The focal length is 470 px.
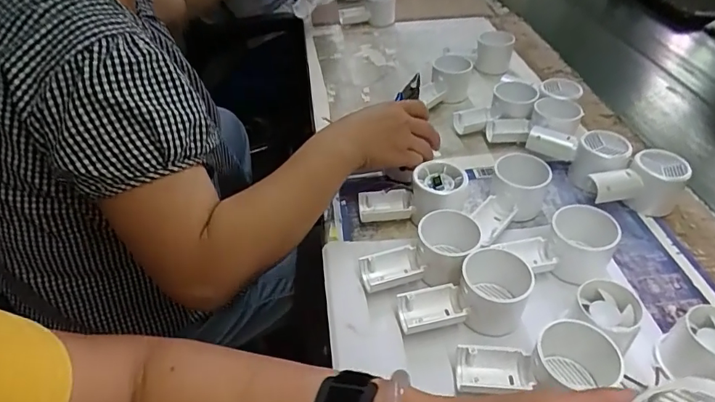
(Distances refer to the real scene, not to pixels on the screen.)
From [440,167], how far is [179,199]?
267mm

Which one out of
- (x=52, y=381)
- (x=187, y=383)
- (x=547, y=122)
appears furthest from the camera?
(x=547, y=122)

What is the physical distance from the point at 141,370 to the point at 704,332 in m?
0.424

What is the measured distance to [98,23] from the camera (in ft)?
1.266

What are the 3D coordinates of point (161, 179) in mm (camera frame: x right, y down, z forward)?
(-162, -18, 394)

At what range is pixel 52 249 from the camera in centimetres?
49.9

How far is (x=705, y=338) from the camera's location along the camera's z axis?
1.221 feet

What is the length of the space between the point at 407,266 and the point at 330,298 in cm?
7.9

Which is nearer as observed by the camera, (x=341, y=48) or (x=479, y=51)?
(x=479, y=51)

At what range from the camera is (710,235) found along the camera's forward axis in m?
0.509

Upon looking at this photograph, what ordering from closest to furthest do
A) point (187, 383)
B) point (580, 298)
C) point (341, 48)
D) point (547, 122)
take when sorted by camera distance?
point (187, 383), point (580, 298), point (547, 122), point (341, 48)

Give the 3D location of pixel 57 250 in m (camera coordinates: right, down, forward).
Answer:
(-0.314, 0.051, 0.500)

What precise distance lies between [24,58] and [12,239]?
0.681ft

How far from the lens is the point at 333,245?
495 mm

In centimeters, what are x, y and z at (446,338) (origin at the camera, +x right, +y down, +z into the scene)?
(7.8, 12.0, 41.3)

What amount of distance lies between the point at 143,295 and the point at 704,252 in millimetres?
627

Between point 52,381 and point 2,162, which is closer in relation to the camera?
point 52,381

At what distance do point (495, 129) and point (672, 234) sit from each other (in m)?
0.238

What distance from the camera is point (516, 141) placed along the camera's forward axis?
0.619 meters

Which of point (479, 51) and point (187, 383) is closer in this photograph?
point (187, 383)

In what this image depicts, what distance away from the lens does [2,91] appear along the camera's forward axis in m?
0.382

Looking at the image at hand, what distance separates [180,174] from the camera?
15.92 inches

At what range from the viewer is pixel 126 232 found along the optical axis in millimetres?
403
